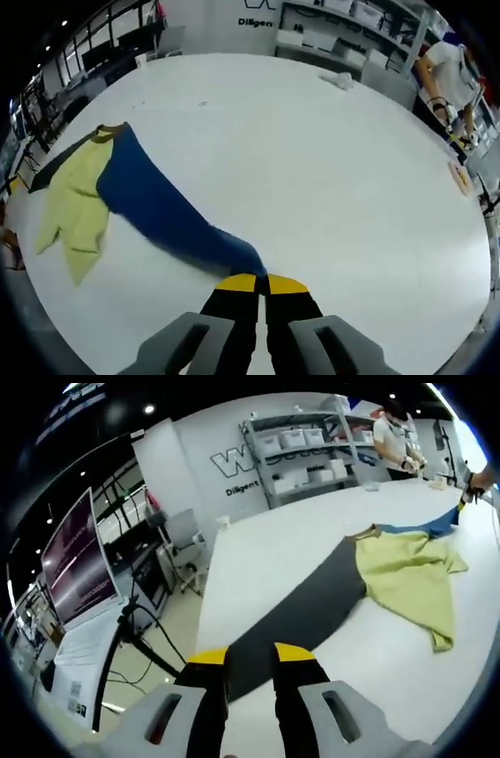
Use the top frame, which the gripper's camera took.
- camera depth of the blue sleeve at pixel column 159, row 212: 19.3 cm
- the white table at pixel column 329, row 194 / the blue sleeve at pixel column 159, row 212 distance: 23.7 cm
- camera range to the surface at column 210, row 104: 35.3 cm
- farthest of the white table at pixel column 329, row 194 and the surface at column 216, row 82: The surface at column 216, row 82
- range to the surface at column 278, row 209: 21.8 cm
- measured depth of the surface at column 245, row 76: 46.0 cm
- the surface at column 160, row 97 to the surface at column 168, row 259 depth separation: 21.0 cm
